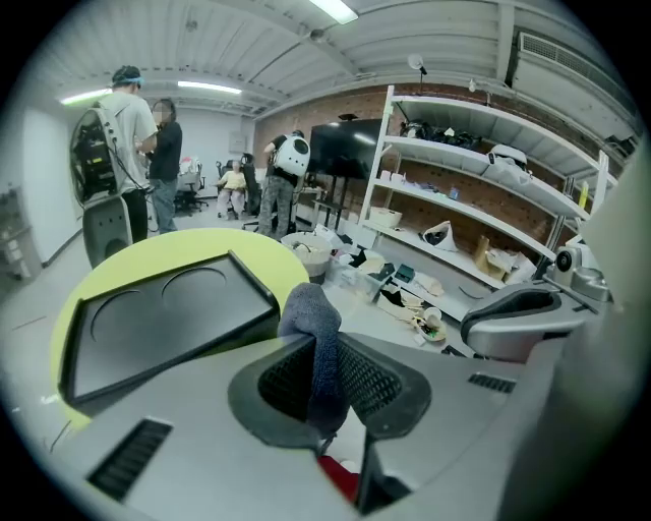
Estimate the camera's range to the surface at 437,342. Reply in plain English. -> The depth of the surface at 437,342 is 1.04 m.
the camera and the surface at 361,274 more than 0.6 m apart? -> Yep.
Compare the depth of the cloth at pixel 313,332 and the surface at 378,279; which is closer to the camera? Reply in plain English. -> For the cloth at pixel 313,332 versus the surface at 378,279, closer to the camera is the cloth at pixel 313,332.
